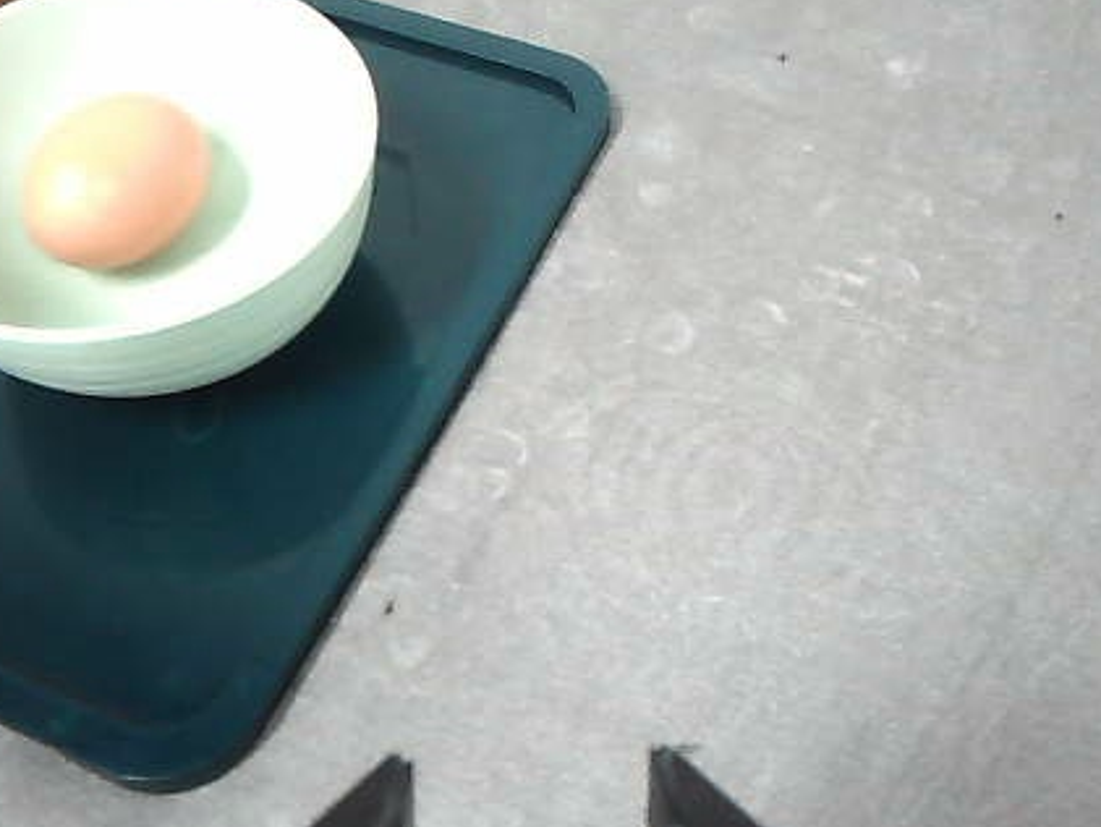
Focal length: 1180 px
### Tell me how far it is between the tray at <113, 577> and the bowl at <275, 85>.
approximately 14.6 centimeters

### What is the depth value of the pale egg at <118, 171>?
approximately 32.2 centimeters

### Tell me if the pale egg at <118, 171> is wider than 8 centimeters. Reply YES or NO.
NO

